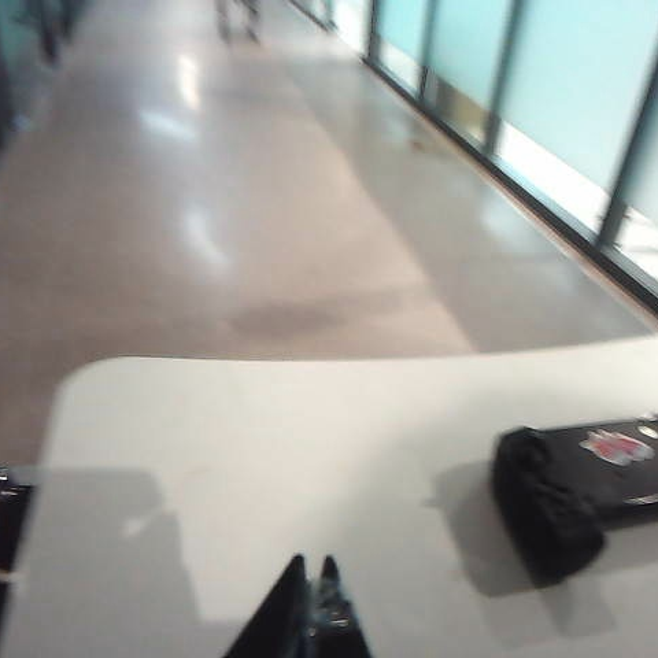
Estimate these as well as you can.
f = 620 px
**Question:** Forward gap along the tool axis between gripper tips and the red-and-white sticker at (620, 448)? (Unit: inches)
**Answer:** Approx. 12.0 inches.

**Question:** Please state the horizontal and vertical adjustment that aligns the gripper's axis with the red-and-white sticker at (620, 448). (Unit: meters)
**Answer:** Move the gripper 0.194 meters to the right and 0.227 meters down.

